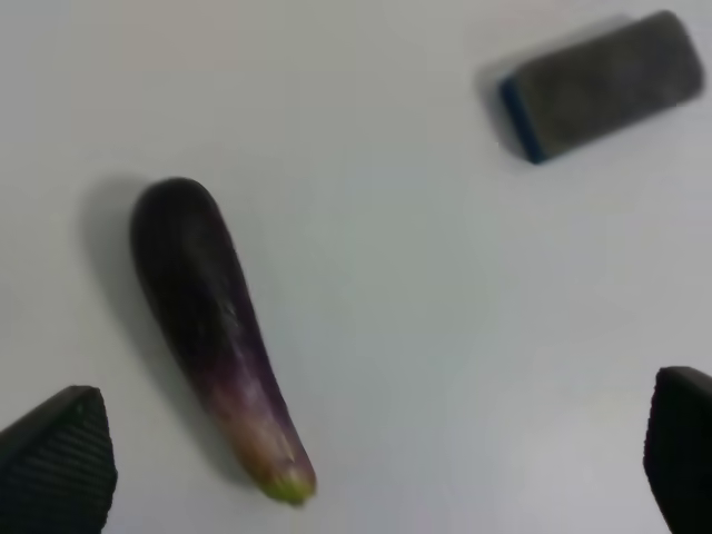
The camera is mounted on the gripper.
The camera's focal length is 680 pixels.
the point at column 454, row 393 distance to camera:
34.9 centimetres
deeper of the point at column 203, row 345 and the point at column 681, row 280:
the point at column 681, row 280
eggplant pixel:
column 214, row 332
